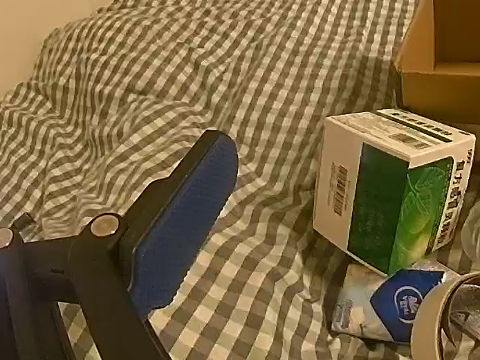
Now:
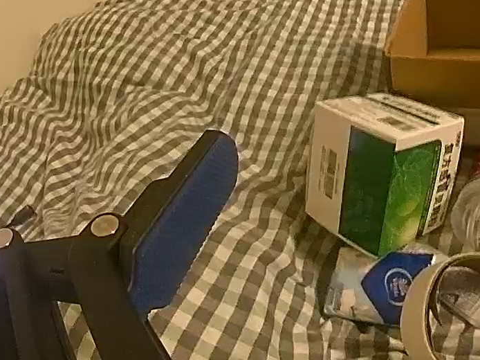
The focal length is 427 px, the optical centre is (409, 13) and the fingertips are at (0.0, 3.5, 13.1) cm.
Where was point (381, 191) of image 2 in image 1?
[392, 208]
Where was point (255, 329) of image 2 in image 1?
[264, 347]
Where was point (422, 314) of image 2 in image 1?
[434, 332]
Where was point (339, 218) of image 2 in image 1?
[348, 235]
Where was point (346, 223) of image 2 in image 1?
[356, 240]
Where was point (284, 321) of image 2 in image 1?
[293, 339]
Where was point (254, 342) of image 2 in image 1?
out of view
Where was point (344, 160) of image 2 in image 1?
[354, 177]
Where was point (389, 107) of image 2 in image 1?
[400, 123]
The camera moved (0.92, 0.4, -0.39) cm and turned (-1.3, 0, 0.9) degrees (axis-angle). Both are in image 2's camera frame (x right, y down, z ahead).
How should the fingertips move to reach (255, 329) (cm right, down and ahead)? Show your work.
Same point in image 1: (264, 347)
Lens distortion: too large to triangulate
Depth ≈ 17.5 cm
Right of the camera ≈ -8.4 cm
Down from the camera ≈ 17.3 cm
From the fingertips = (right, down, depth) − fingertips = (-8.4, 17.3, 17.5) − (0.0, 3.5, 13.1) = (-8.4, 13.8, 4.4) cm
Between the fingers? no
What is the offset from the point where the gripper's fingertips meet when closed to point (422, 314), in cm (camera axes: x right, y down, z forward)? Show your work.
Same point in image 1: (434, 332)
Lens distortion: too large to triangulate
Depth ≈ 19.2 cm
Right of the camera ≈ 0.7 cm
Down from the camera ≈ 16.5 cm
From the fingertips = (right, down, depth) − fingertips = (0.7, 16.5, 19.2) − (0.0, 3.5, 13.1) = (0.7, 13.0, 6.1) cm
Between the fingers? no
